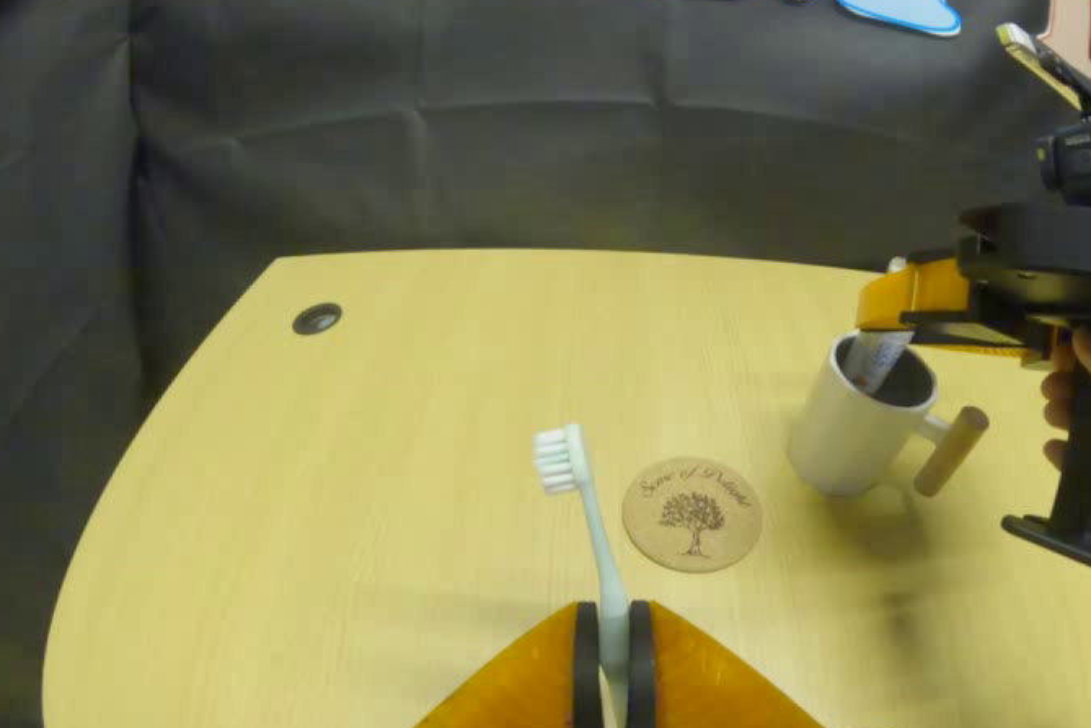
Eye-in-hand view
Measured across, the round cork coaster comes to 97 mm.
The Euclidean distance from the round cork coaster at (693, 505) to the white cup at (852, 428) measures 125 mm.
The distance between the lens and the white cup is 321 mm.
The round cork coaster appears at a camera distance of 355 mm.
